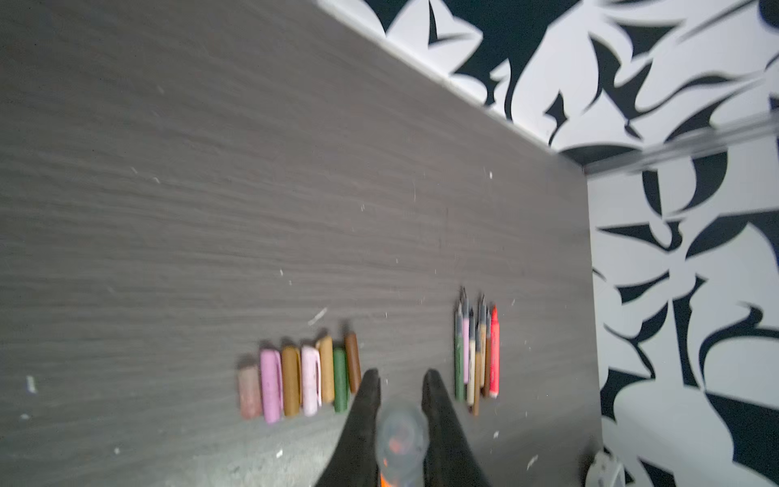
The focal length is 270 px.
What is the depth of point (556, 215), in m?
0.601
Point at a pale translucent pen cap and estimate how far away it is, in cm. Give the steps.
Position in the image: (400, 434)
Edges: (375, 443), (428, 443)
Size in pixels = 428 − 375 = 53 px
True size ≈ 1.2 cm
Distance from the camera = focal length × true size / size in pixels = 270 × 1.2 / 53 = 6.1 cm
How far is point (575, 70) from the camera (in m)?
0.450
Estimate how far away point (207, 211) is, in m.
0.241
